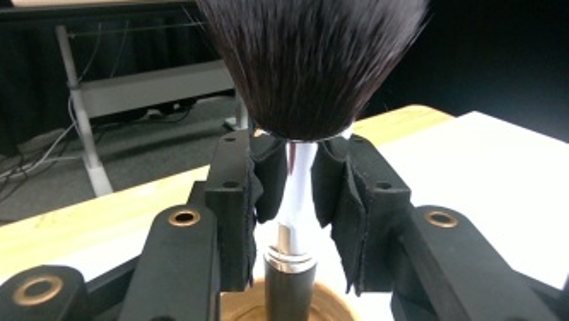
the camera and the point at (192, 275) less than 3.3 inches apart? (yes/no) Yes.
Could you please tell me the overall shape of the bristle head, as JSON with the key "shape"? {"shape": "flared, wider at the top and narrowing towards the base"}
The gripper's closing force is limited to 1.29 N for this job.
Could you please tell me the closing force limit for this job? 1.29 N
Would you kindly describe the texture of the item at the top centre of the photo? It is made of many fine, dark, hair-like strands.
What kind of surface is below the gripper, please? A light wooden tabletop with a white sheet
